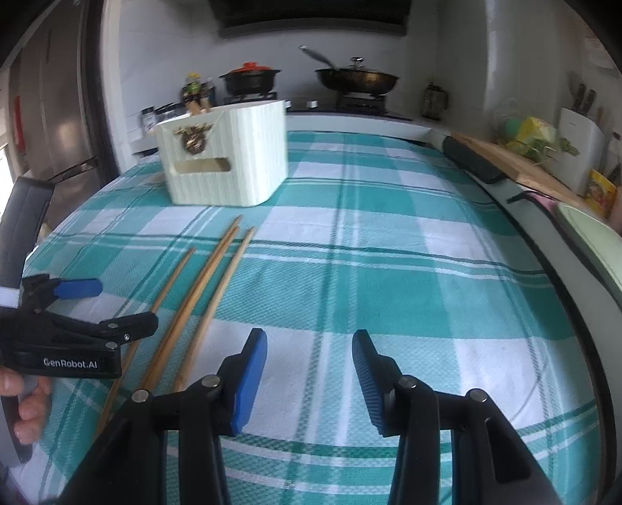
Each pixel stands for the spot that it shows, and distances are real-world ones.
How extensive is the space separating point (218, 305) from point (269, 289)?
0.043m

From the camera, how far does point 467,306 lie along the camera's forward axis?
0.559 ft

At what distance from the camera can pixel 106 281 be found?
0.636 ft

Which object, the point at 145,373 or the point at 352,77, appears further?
the point at 352,77

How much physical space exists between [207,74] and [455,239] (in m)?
1.372

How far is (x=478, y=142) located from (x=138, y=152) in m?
1.057

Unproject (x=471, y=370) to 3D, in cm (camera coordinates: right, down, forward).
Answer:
(11.0, 7.8, 12.6)

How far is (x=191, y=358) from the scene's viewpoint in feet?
0.447

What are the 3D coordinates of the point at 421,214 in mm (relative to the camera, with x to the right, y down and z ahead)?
(139, -50, 286)

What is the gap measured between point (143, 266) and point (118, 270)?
1.42 inches

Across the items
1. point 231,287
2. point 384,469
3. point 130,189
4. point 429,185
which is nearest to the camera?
point 384,469

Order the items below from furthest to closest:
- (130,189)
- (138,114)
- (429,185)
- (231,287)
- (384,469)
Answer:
(138,114), (130,189), (429,185), (231,287), (384,469)

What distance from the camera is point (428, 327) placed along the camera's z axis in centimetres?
15.8

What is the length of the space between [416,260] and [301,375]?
149mm

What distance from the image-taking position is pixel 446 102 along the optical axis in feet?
2.706

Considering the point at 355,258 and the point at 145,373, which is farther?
the point at 355,258

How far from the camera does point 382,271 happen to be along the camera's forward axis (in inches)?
8.09

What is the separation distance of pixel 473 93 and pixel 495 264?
82.4 centimetres

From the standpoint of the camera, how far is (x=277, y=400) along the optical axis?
0.396 ft

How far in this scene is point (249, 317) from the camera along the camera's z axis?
16.8 centimetres

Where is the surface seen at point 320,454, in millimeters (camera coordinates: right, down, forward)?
(5, 104, 95)

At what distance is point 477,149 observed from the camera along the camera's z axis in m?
0.371

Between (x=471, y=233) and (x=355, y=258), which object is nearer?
(x=355, y=258)
